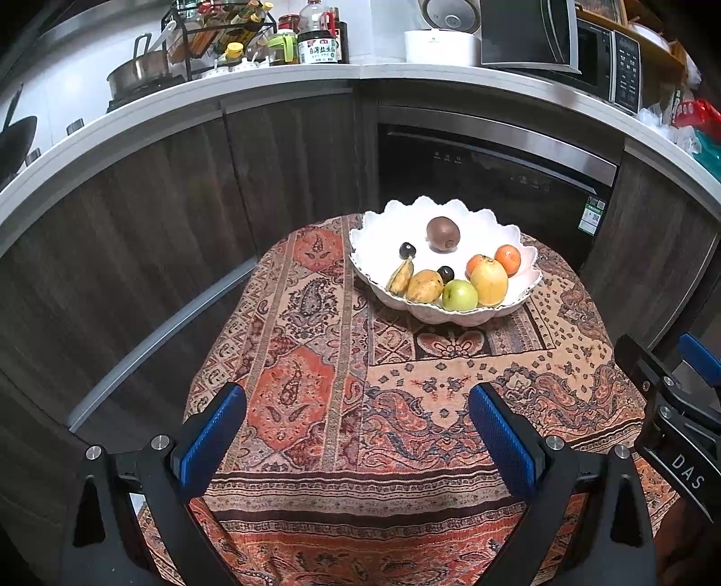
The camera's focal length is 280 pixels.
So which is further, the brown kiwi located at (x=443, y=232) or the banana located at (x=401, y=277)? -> the brown kiwi
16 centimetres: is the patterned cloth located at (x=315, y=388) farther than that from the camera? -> yes
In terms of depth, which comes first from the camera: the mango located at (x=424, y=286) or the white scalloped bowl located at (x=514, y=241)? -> the mango
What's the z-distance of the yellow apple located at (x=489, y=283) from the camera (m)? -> 0.326 metres
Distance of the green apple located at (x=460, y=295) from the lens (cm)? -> 32.7 centimetres
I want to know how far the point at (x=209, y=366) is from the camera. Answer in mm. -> 316 millimetres
